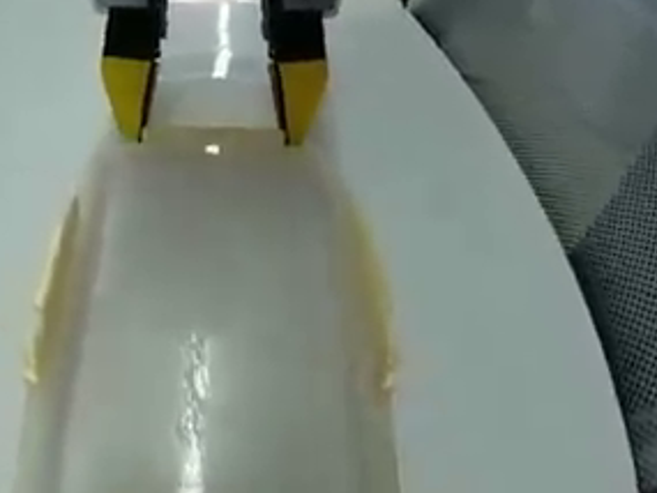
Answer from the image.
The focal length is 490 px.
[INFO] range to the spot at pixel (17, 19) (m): 0.33
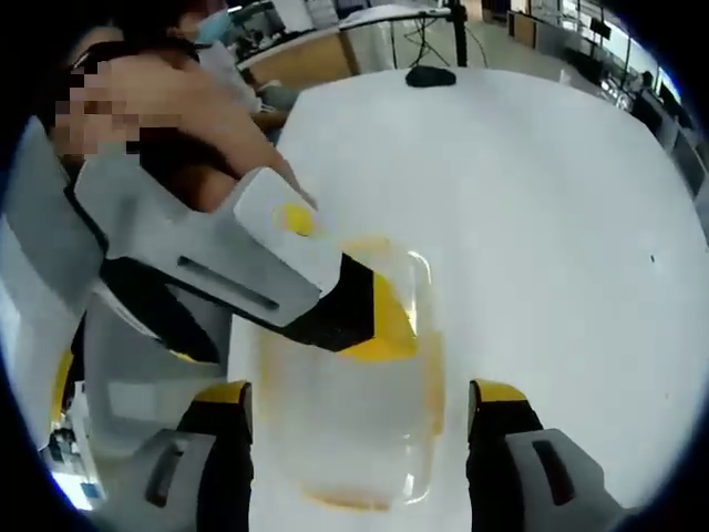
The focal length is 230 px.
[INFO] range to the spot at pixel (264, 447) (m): 0.18
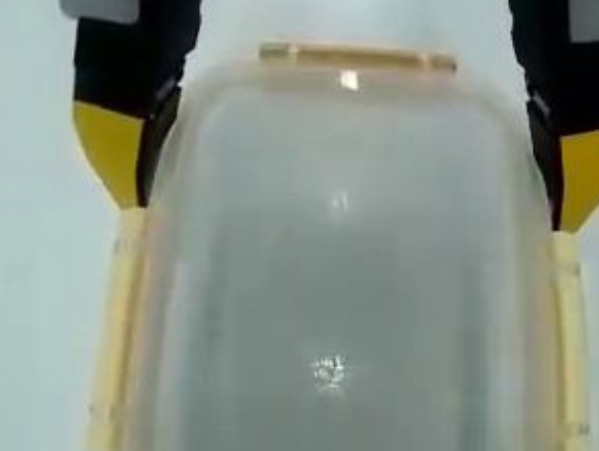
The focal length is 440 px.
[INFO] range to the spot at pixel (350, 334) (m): 0.15
